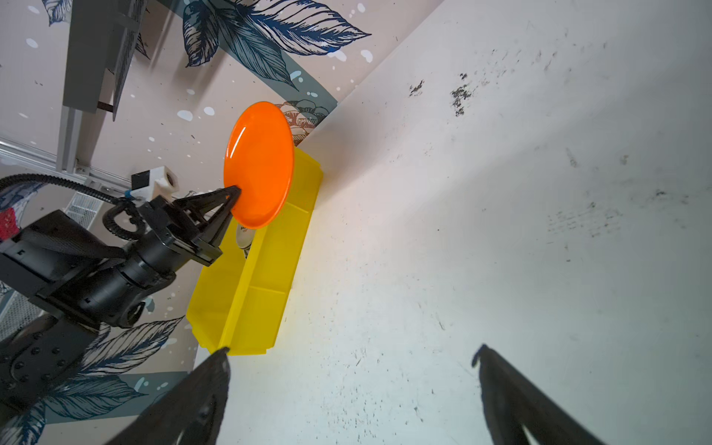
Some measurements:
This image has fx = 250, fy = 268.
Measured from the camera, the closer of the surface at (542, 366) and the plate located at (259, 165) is the surface at (542, 366).
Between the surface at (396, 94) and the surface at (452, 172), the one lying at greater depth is the surface at (396, 94).
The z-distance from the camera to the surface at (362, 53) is 51.5 centimetres.
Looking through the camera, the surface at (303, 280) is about 45.5 centimetres away.
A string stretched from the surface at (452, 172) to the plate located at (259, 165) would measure 25.4 centimetres.
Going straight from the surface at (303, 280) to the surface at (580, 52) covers 46.1 centimetres.
